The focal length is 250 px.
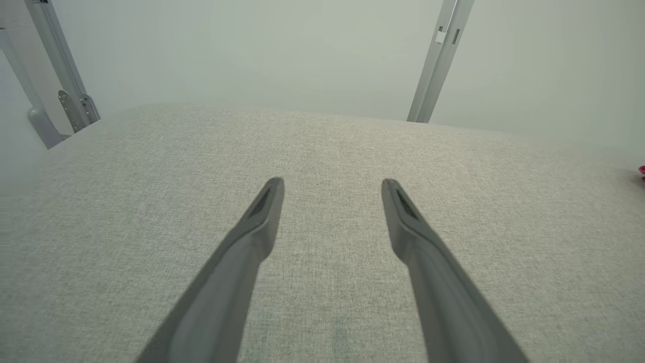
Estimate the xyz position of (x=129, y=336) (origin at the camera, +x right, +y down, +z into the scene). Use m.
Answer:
(-0.118, 0.101, 0.140)

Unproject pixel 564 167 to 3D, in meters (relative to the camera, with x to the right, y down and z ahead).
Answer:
(0.356, -0.006, 0.349)

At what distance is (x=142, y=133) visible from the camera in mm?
320

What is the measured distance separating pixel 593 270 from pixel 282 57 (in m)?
0.691

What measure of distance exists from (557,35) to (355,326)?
33.84 inches

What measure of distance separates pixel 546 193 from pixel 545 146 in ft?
0.627

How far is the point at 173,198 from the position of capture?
0.227m

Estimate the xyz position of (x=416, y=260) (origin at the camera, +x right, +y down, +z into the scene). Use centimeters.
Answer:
(2.7, 2.6, 7.1)

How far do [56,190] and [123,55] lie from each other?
0.611m

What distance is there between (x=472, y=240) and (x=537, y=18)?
700 mm

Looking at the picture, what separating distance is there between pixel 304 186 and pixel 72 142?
1.043 ft

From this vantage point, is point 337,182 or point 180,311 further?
point 337,182

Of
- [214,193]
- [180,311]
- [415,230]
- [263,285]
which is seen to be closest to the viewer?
[180,311]

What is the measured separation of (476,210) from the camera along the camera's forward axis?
248mm

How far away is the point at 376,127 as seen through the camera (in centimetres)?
39.4

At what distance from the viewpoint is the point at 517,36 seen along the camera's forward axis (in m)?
0.609

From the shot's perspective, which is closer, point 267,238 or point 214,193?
point 267,238

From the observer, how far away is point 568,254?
214mm

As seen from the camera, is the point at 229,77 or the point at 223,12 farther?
the point at 229,77

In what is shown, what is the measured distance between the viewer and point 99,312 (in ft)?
0.486

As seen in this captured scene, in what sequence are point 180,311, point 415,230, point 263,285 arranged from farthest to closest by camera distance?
1. point 263,285
2. point 415,230
3. point 180,311

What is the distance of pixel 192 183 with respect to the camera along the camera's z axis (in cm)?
24.4

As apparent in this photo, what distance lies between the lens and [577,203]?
27.6 centimetres
